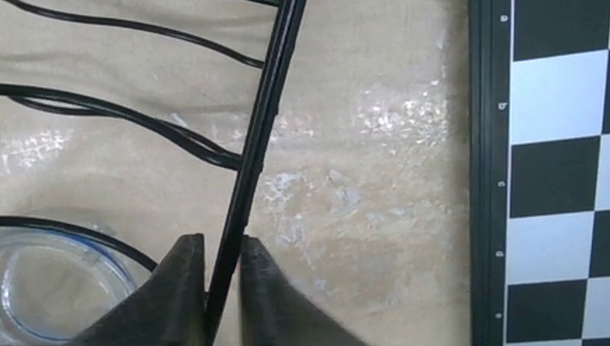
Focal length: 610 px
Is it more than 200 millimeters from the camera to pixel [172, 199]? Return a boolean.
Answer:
True
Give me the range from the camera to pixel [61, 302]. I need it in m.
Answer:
Roughly 0.319 meters
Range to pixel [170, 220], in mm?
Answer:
Roughly 299 millimeters
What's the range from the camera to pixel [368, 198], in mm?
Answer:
Roughly 296 millimeters
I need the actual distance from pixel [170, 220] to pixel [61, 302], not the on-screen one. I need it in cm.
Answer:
Roughly 8.4 centimeters
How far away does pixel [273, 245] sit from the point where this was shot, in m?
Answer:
Roughly 0.306 meters
